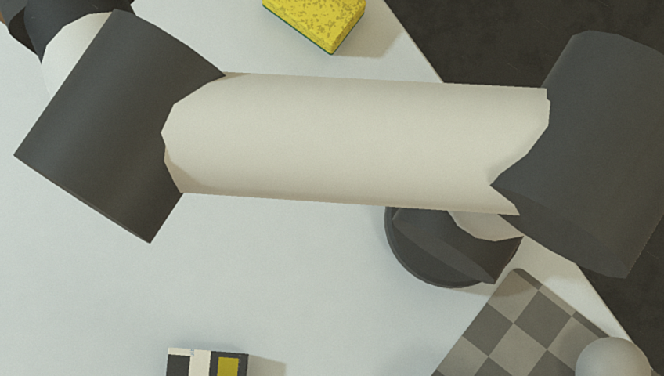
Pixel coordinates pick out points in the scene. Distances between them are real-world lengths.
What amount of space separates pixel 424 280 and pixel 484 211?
426 millimetres

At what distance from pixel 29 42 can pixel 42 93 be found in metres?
0.334

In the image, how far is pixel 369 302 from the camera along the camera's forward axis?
1121mm

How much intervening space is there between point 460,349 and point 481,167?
47.9cm

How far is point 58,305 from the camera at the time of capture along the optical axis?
1111 mm

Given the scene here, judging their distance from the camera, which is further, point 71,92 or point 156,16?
point 156,16

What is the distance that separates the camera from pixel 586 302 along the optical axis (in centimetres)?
112.8

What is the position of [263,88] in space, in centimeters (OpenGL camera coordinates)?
(-4.0, 5.8, -69.2)

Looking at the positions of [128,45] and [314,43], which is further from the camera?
[314,43]

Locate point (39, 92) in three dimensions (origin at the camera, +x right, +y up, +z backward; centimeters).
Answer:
(-28.3, 9.2, -114.1)

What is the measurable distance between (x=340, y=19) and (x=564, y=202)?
0.527m

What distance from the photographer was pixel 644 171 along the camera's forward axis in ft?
2.121

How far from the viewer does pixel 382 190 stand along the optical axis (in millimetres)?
685

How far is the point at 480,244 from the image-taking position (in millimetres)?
930

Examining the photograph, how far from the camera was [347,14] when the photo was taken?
1.125 m

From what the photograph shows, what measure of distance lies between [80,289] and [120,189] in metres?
0.456

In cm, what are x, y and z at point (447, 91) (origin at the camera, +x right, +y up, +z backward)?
(6.7, 5.6, -68.4)

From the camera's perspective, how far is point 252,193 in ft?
2.323

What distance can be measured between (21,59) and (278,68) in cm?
24.9

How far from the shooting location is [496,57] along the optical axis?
180.5cm

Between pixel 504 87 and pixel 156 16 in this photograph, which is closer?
pixel 504 87
